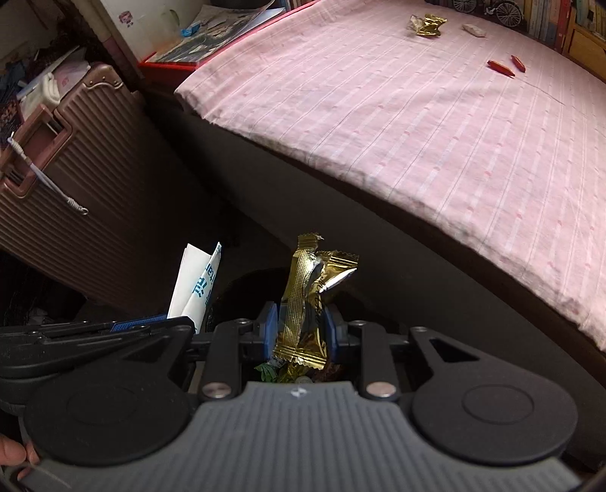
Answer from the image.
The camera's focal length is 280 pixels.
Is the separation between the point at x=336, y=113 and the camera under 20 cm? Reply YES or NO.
NO
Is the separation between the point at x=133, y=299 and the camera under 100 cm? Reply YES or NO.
YES
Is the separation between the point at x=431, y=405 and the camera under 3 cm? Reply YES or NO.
NO
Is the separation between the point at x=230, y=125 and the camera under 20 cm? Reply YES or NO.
NO
